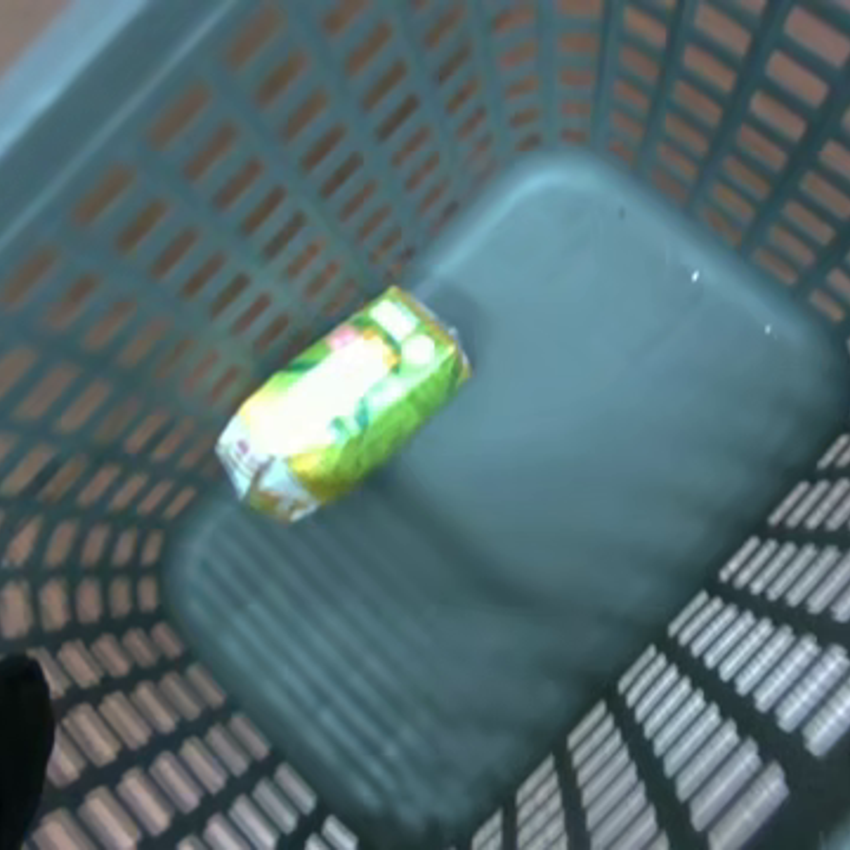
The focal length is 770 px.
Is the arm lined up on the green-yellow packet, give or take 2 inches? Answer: no
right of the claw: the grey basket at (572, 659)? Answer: yes
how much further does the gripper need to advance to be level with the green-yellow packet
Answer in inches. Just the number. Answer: 11.2
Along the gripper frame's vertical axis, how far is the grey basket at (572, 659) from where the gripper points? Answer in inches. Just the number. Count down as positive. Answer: 8.3
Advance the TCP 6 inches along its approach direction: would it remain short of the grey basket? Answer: yes
